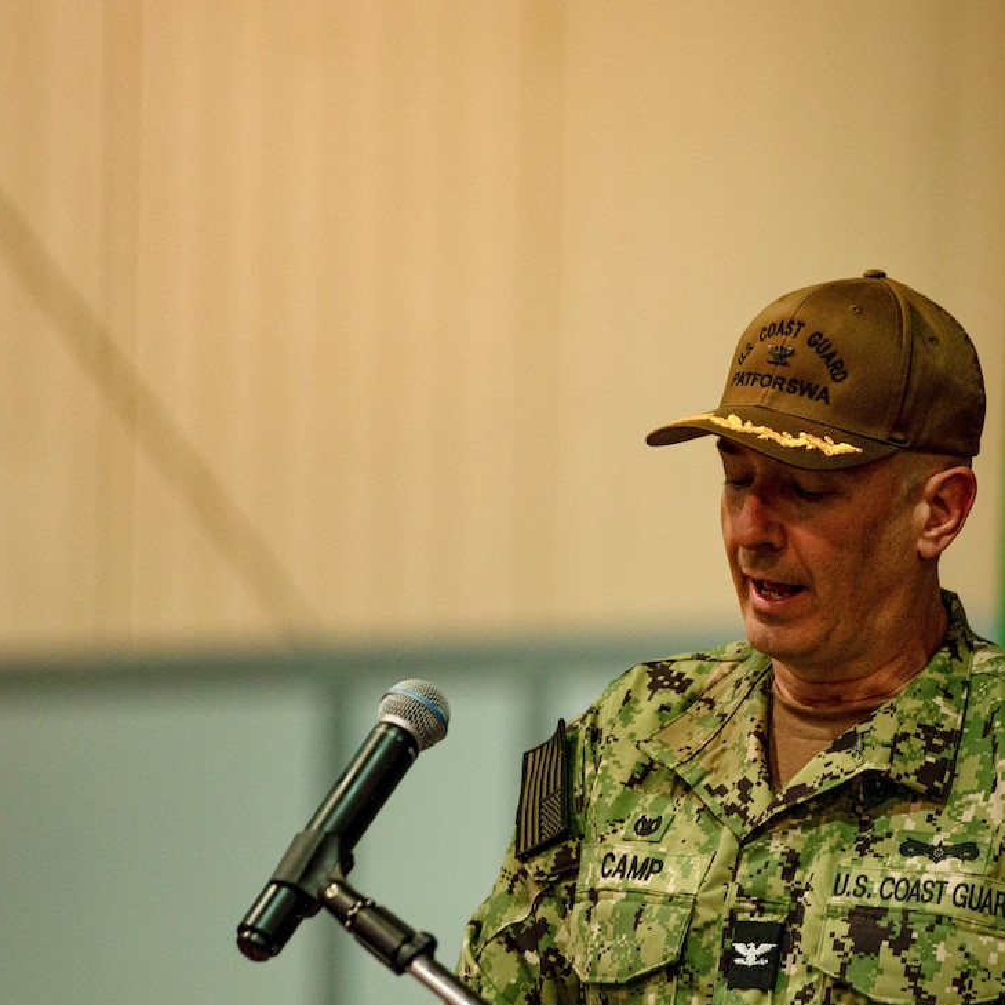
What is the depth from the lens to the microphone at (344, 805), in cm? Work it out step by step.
Edges: (434, 685), (251, 959)
True span across the view ≈ 19.9 cm
Span in pixels = sqrt((434 - 251)^2 + (959 - 685)^2) = 329 px
Focal length ≈ 9180 px
Depth = focal length * true span / span in pixels = 9180 * 19.9 / 329 = 555.3 cm
